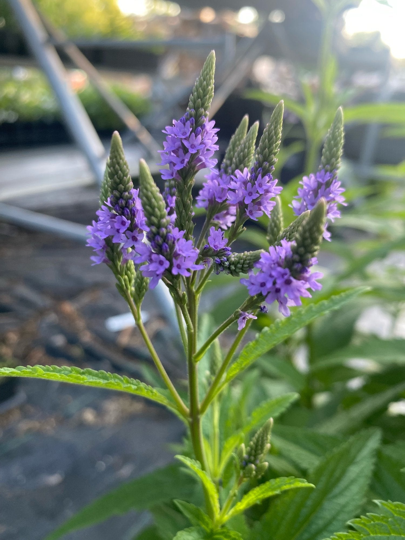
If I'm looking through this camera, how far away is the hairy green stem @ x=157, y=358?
about 22.4 centimeters
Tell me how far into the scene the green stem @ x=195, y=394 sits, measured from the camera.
about 22.1 centimeters
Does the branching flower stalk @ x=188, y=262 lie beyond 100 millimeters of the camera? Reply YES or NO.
YES
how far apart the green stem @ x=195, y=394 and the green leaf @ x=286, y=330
about 4.4 centimeters
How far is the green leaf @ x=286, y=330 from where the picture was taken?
about 21.3 centimeters
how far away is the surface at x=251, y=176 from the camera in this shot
about 20.6 centimeters
